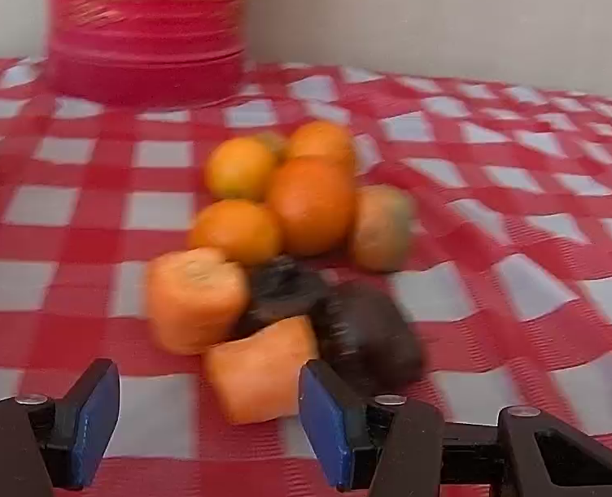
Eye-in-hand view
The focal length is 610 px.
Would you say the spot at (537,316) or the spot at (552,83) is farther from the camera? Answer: The spot at (552,83)
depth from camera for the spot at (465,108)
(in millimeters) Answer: About 479 mm
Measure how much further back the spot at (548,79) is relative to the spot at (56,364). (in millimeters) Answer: About 422 mm
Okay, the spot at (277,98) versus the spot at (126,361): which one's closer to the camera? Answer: The spot at (126,361)
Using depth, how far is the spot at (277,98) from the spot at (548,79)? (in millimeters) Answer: About 345 mm
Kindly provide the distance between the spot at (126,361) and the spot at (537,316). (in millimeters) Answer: About 167 mm
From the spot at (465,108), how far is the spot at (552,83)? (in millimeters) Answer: About 203 mm
